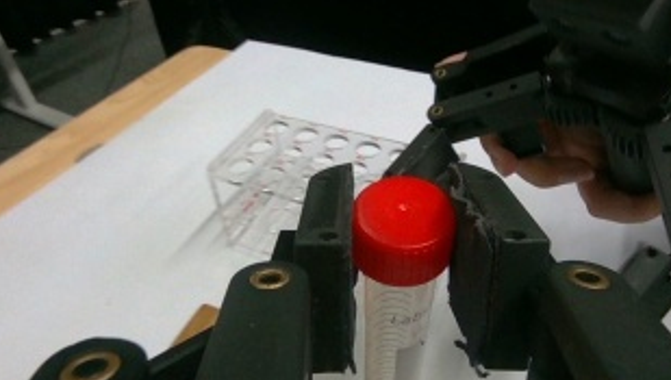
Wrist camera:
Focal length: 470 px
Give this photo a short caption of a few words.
Robot gripper holding a red-capped tube

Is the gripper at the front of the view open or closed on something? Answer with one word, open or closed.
Closed

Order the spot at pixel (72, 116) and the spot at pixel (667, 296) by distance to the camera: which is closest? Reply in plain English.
The spot at pixel (667, 296).

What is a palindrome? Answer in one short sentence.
A palindrome is a word or phrase that reads the same forwards and backwards.

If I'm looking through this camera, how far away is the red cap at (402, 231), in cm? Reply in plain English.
The camera is 8.8 cm from the red cap at (402, 231).

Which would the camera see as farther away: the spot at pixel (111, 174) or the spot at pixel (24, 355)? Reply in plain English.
The spot at pixel (111, 174) is deeper.

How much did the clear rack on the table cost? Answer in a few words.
Can't tell from the photo.

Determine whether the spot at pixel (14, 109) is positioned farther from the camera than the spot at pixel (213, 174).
yes

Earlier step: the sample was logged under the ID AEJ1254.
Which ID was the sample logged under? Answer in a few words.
AEJ1254

